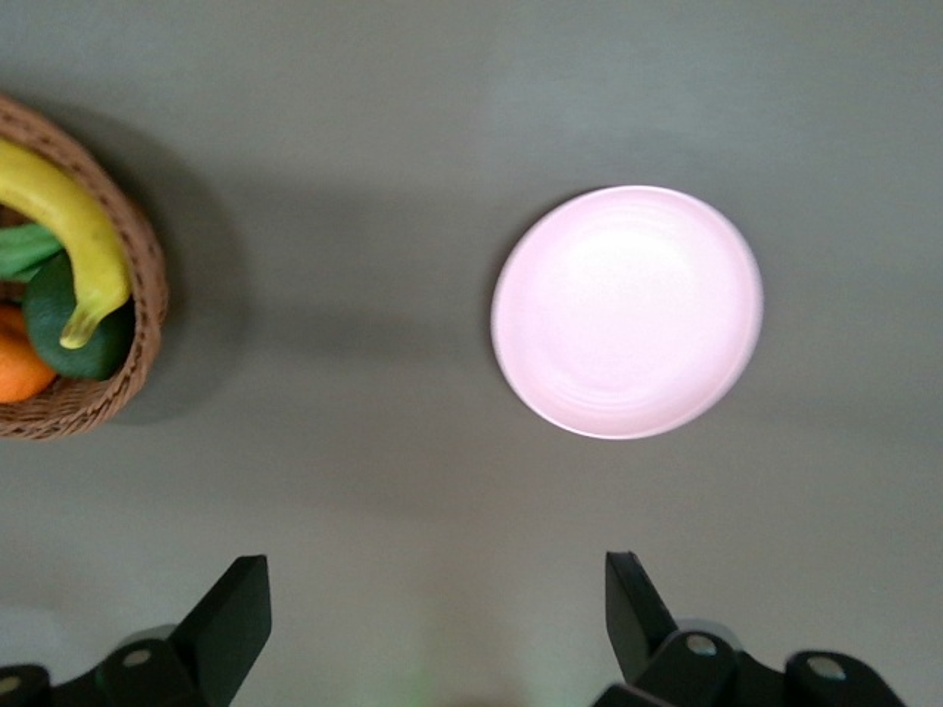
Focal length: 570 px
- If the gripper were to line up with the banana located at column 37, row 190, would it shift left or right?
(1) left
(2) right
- 1
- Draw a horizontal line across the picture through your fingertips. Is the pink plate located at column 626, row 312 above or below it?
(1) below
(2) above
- 2
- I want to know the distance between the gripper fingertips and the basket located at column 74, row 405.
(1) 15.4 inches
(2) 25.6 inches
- 1
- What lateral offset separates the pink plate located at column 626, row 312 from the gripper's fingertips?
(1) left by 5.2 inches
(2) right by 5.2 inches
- 2
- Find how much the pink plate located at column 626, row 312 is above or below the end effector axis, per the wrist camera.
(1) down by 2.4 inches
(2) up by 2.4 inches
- 2
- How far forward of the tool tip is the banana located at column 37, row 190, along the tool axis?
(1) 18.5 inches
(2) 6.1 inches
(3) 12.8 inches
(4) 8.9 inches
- 4
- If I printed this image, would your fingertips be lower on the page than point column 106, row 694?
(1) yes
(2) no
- 2
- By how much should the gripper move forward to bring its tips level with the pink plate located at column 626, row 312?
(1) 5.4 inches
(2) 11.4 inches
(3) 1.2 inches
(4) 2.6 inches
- 2
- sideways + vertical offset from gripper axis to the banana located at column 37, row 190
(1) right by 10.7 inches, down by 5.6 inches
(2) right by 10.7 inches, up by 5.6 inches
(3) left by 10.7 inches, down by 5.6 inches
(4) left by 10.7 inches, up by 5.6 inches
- 4
